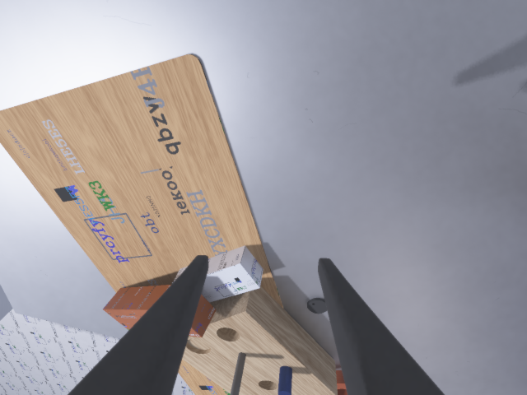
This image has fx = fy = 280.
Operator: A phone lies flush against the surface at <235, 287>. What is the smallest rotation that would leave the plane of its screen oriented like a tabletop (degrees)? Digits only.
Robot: 0
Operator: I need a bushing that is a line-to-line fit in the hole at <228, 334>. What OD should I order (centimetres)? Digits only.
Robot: 2.9
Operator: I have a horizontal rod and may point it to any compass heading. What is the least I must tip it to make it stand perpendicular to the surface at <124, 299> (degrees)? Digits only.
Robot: 0
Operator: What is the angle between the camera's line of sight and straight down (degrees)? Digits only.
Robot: 34
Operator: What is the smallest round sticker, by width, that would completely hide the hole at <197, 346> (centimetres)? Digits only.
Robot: 3.5
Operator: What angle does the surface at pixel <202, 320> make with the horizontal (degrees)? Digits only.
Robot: 76
